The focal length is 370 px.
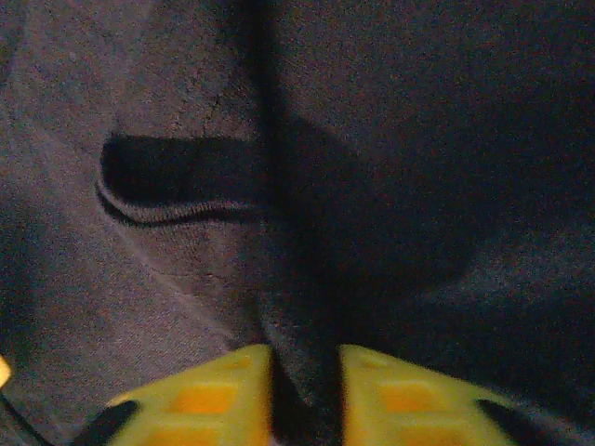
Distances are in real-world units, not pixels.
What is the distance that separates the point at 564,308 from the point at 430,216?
3.2 cm

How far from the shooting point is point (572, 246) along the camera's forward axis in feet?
0.234

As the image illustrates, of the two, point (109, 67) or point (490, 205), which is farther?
point (109, 67)

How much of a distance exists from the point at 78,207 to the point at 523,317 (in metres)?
0.141

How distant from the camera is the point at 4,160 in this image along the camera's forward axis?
0.145 m

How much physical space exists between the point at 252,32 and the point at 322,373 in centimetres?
8.5

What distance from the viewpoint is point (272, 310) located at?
88mm

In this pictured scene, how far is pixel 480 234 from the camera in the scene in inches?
3.05

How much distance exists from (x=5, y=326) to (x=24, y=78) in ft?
0.345

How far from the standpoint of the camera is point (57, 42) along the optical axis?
0.404ft

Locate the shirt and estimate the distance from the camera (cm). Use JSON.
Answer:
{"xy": [307, 307], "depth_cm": 8.7}

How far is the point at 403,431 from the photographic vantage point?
0.192 ft

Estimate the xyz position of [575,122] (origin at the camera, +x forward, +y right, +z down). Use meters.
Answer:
(0.068, 0.052, -0.020)

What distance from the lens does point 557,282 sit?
0.073 metres

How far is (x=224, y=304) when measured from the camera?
99 mm

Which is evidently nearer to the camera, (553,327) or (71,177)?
(553,327)

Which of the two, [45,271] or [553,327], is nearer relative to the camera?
[553,327]

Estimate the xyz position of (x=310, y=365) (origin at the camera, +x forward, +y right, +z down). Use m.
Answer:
(0.084, 0.003, 0.032)
